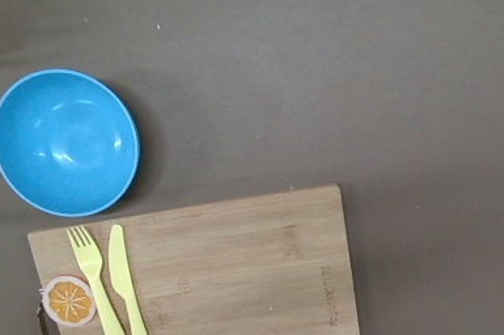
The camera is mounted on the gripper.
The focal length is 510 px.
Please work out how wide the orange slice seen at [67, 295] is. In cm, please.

That'd be about 5.5 centimeters.

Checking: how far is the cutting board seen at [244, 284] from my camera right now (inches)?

About 21.4 inches from the camera.

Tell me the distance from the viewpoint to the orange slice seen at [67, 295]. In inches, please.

About 21.2 inches.

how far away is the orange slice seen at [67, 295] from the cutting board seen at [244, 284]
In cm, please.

The distance is about 18.9 centimeters.

